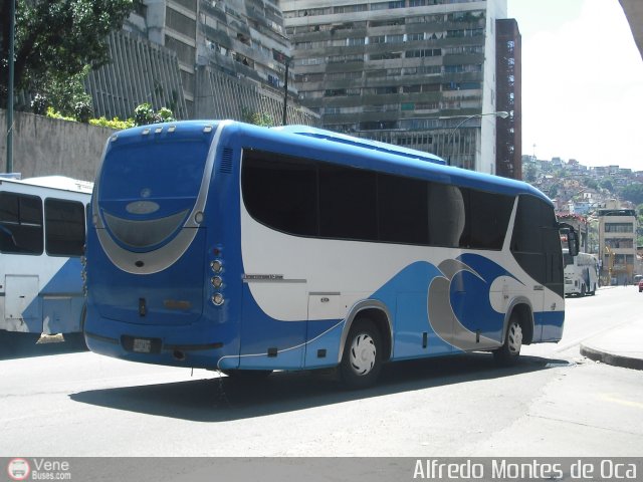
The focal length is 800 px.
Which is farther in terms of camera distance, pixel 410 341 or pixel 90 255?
pixel 410 341

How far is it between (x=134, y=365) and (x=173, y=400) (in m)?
4.05

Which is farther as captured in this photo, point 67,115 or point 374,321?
point 67,115

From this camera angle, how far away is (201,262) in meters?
8.60

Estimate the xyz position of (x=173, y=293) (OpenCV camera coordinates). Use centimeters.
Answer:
(-162, 58, 874)

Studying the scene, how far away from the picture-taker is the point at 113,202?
31.0 ft

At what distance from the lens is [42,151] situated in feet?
90.6

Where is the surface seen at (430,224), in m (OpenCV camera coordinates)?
(1.65, -0.25, 12.08)

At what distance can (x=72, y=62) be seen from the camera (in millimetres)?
28266

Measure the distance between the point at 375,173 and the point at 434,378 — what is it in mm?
3615

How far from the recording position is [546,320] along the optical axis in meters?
15.4

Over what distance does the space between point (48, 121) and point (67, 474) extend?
23.9m

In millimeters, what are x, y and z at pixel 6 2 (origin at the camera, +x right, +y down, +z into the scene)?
(-10533, -7980, 26766)

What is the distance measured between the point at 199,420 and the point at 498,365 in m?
7.60

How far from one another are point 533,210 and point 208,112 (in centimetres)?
6571

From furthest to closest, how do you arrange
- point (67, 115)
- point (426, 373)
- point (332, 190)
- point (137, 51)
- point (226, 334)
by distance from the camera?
point (137, 51), point (67, 115), point (426, 373), point (332, 190), point (226, 334)

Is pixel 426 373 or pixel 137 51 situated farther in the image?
pixel 137 51

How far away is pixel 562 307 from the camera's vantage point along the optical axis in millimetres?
16031

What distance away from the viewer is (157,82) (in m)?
69.6

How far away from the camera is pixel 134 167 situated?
30.7 feet

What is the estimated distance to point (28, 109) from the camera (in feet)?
127

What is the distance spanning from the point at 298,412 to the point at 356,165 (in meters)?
3.43

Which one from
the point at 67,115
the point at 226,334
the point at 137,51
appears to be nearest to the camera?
the point at 226,334
